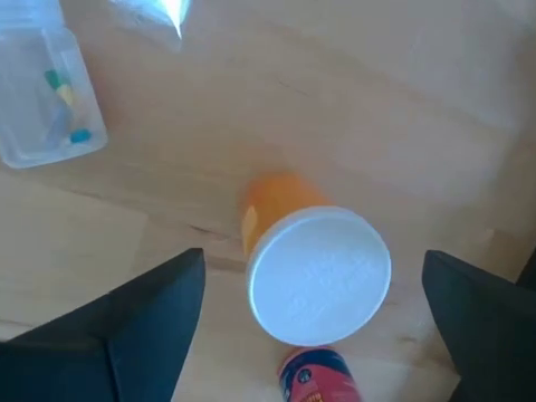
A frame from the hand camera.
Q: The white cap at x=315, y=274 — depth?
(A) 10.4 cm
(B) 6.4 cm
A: (A) 10.4 cm
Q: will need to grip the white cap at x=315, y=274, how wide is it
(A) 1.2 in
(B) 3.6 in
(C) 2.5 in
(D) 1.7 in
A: (D) 1.7 in
